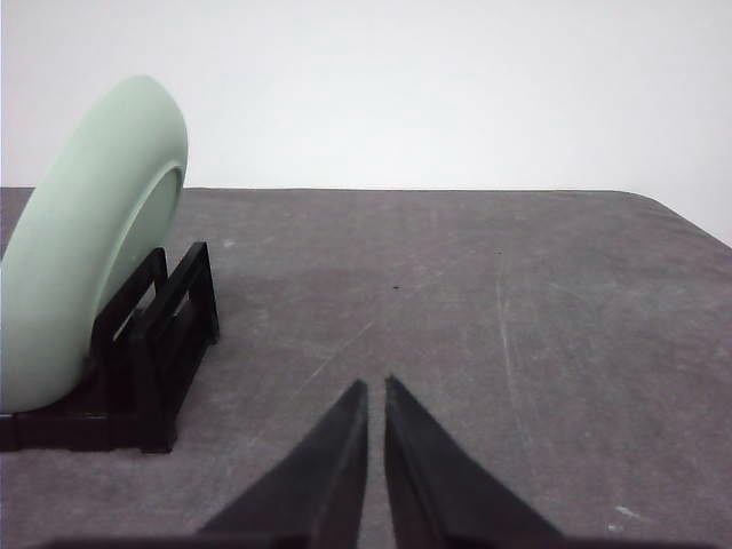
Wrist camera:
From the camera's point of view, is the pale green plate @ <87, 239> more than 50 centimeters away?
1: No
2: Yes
1
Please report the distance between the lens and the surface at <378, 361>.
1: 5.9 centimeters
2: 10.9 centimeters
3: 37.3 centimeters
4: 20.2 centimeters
3
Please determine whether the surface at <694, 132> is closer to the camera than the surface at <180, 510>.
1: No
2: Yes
1
